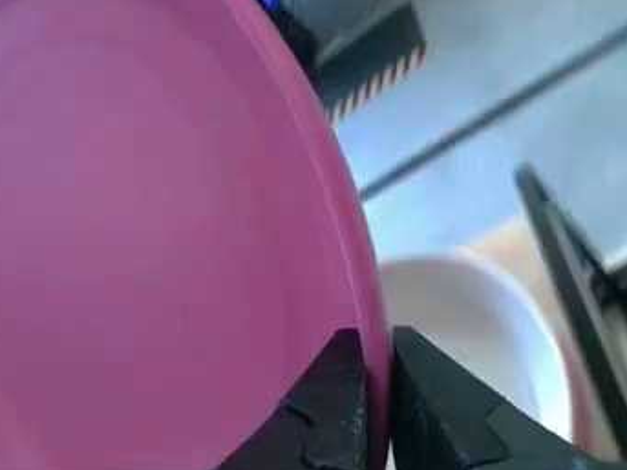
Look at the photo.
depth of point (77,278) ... 0.170 m
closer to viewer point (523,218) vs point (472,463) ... Point (472,463)
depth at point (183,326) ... 0.154 m
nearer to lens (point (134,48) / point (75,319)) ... Point (134,48)
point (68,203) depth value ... 0.167 m
